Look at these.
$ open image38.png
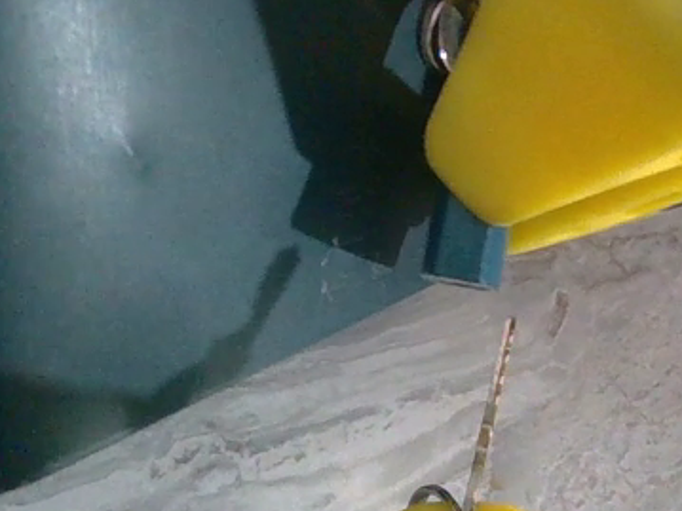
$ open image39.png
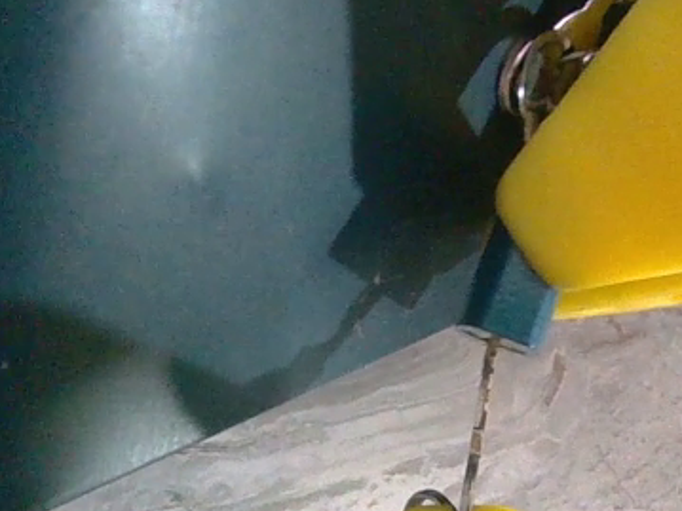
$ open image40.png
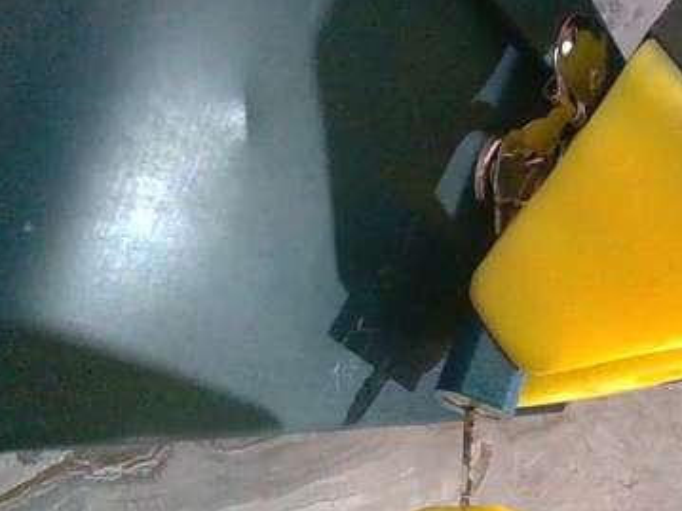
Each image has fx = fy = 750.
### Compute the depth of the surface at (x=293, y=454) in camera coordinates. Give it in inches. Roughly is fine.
9 inches

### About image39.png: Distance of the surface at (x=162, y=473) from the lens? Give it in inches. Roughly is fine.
6 inches

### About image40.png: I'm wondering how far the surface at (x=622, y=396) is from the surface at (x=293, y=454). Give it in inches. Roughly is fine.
8 inches

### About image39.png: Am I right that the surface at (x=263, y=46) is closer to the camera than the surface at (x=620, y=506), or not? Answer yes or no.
yes

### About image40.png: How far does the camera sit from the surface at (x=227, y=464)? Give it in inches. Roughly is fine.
8 inches

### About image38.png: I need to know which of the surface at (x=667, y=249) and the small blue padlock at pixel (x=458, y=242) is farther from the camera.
the surface at (x=667, y=249)

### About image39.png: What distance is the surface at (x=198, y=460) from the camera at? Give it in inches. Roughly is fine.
6 inches

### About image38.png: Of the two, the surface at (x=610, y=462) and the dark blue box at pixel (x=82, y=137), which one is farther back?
the surface at (x=610, y=462)

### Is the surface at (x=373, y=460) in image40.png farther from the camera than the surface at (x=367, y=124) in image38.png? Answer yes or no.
yes

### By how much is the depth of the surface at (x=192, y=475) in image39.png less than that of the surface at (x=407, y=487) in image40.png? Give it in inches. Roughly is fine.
3 inches

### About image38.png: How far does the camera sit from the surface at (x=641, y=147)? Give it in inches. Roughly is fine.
3 inches

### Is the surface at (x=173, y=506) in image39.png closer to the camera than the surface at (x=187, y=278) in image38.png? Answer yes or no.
no

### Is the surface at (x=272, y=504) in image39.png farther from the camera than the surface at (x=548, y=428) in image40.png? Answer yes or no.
no

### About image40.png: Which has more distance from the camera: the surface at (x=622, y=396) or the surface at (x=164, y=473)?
the surface at (x=622, y=396)

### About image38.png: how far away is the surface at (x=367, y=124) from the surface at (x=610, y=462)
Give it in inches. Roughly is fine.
7 inches

